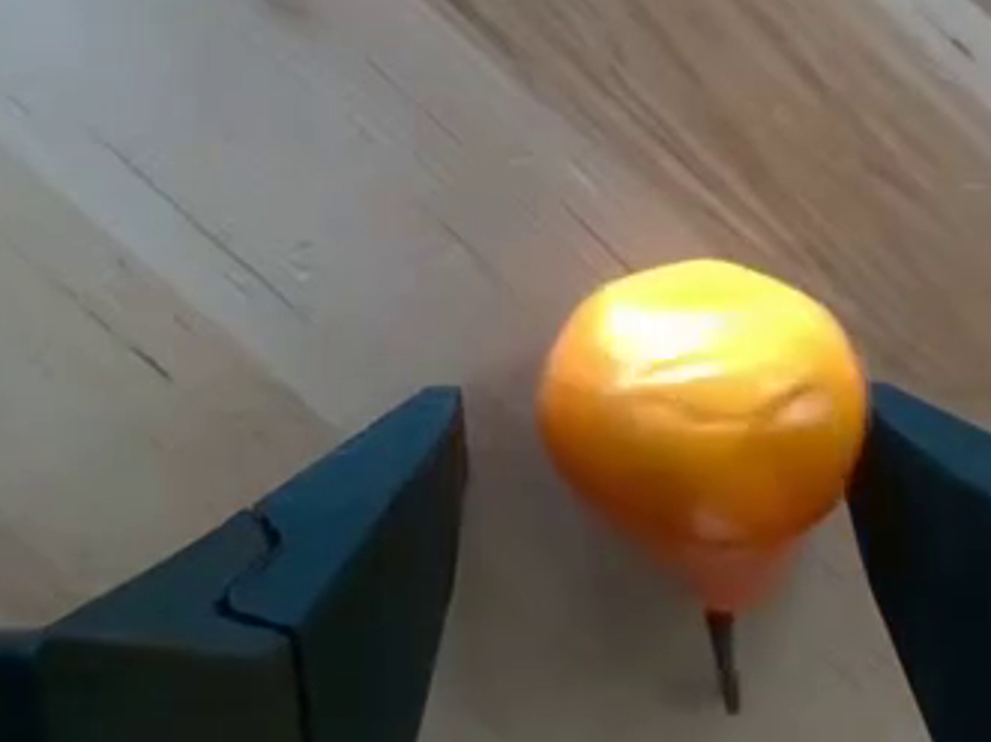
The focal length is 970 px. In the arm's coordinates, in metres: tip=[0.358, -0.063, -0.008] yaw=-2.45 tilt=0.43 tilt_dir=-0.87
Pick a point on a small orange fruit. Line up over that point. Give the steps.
Small orange fruit: at (705, 408)
Where the gripper would land: (669, 413)
Error right in the image ≈ 0.001 m
Error up in the image ≈ 0.003 m
Image right, in the arm's axes = (cos(yaw), sin(yaw)) = (cos(-2.45), sin(-2.45)) = (-0.770, -0.638)
Image up, in the arm's axes = (-sin(yaw), cos(yaw)) = (0.638, -0.770)
Move = error right × image right + error up × image up = 0.001 × (-0.770, -0.638) + 0.003 × (0.638, -0.770) = (0.001, -0.003) m
Target = tip + move = (0.358, -0.063) + (0.001, -0.003) = (0.359, -0.066) m
Length of the move = √(0.001² + (-0.003)²) = 0.003 m
Lined up to begin with (within 0.02 m)? 0.003 < 0.02, so yes
